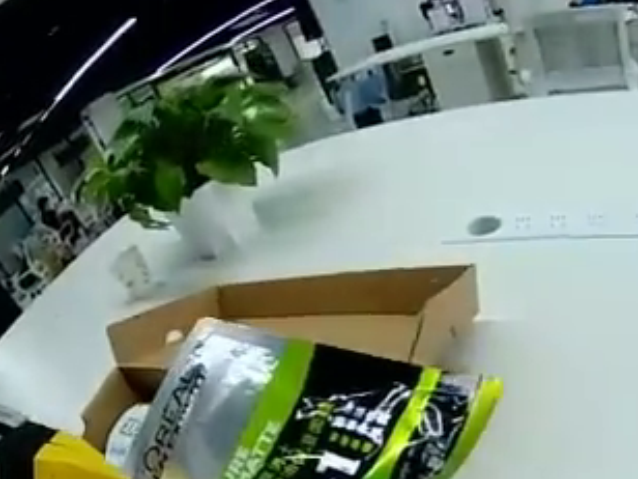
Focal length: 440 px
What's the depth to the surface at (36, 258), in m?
approx. 4.355 m
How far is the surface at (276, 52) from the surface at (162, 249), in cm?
approx. 551.8 cm
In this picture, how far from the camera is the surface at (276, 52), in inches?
approx. 228.5 in
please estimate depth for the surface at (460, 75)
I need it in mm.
approx. 2868 mm
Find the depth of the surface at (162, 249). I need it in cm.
approx. 99.3 cm
